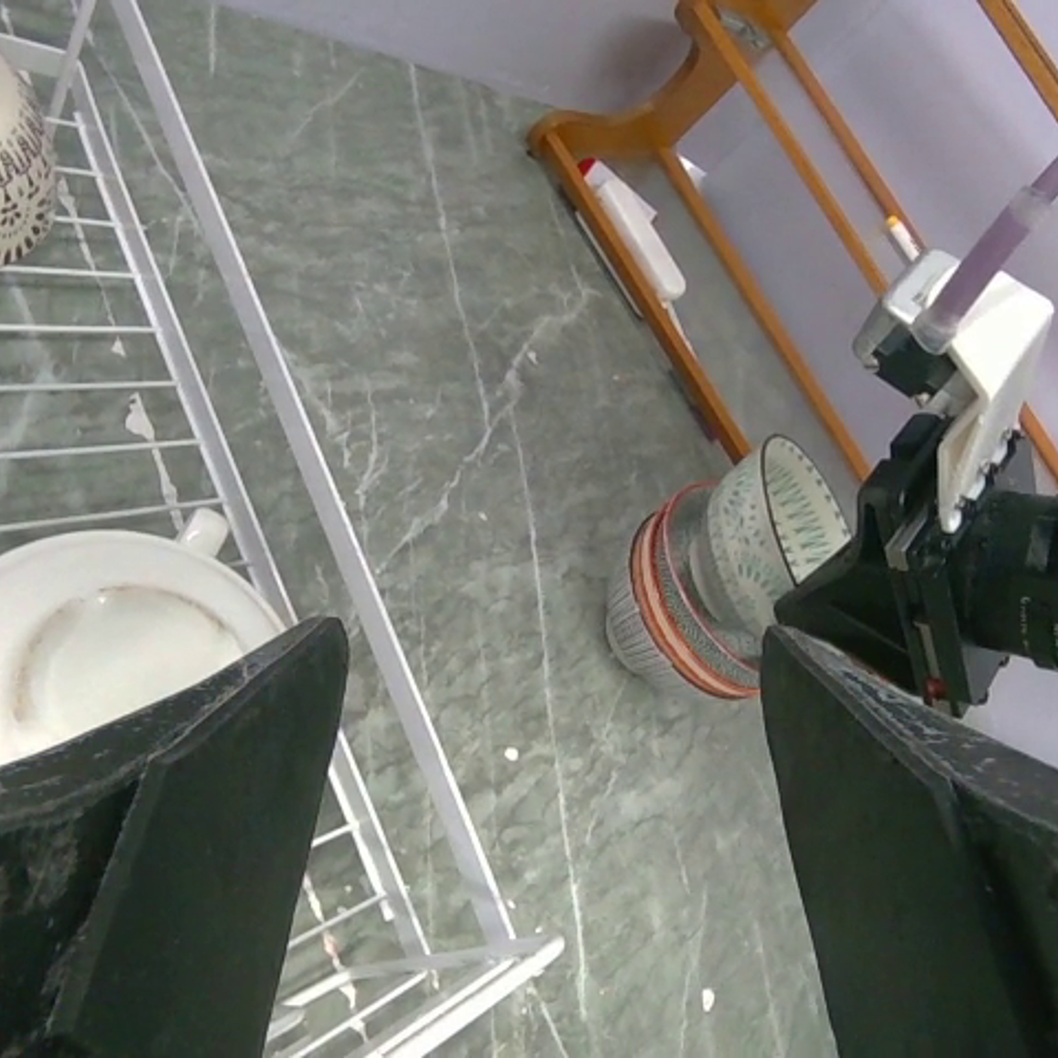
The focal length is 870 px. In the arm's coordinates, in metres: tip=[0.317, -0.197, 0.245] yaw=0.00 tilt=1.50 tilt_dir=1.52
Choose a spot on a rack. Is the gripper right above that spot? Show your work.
Rack: pixel (65, 347)
Spot straight below the gripper: (168, 889)
Error right in the image ≈ -0.101 m
Error up in the image ≈ 0.204 m
Image right, in the arm's axes = (cos(yaw), sin(yaw)) = (cos(0.00), sin(0.00)) = (1.000, 0.000)
Image up, in the arm's axes = (-sin(yaw), cos(yaw)) = (0.000, 1.000)
Move = error right · image right + error up · image up = -0.101 · (1.000, 0.000) + 0.204 · (0.000, 1.000) = (-0.101, 0.204) m
Target = tip + move = (0.317, -0.197) + (-0.101, 0.204) = (0.216, 0.007) m
Distance to move = √((-0.101)² + 0.204²) = 0.228 m
Lined up (within 0.02 m)? 0.228 ≥ 0.02, so no
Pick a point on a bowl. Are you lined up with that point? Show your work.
Bowl: pixel (750, 530)
Spot straight below the gripper: (168, 889)
Error right in the image ≈ 0.179 m
Error up in the image ≈ 0.159 m
Image right, in the arm's axes = (cos(yaw), sin(yaw)) = (cos(0.00), sin(0.00)) = (1.000, 0.000)
Image up, in the arm's axes = (-sin(yaw), cos(yaw)) = (0.000, 1.000)
Move = error right · image right + error up · image up = 0.179 · (1.000, 0.000) + 0.159 · (0.000, 1.000) = (0.179, 0.159) m
Target = tip + move = (0.317, -0.197) + (0.179, 0.159) = (0.496, -0.038) m
Distance to move = √(0.179² + 0.159²) = 0.239 m
Lined up (within 0.02 m)? 0.239 ≥ 0.02, so no
